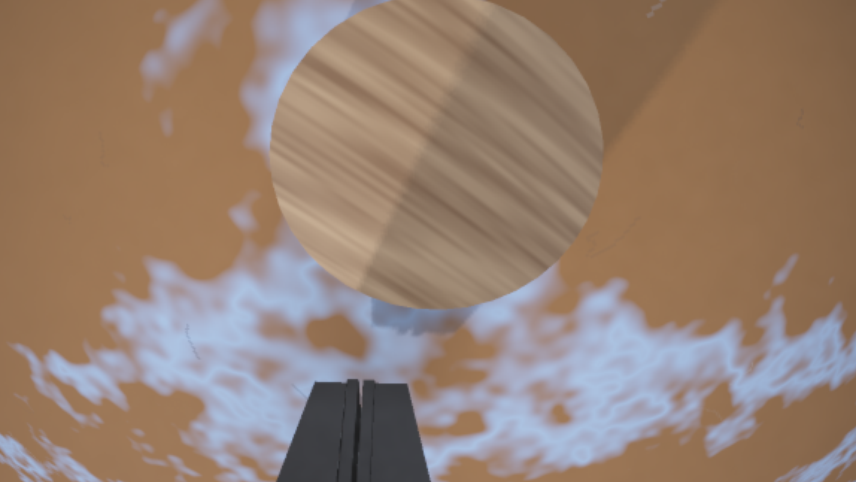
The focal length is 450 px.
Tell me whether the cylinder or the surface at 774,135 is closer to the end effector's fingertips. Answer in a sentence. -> My pick is the cylinder.
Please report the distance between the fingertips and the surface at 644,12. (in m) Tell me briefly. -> Around 0.093 m to the surface at 644,12.
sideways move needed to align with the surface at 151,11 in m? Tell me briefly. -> Roughly 0.036 m left.
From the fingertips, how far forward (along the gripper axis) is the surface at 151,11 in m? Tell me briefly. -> Approximately 0.014 m.
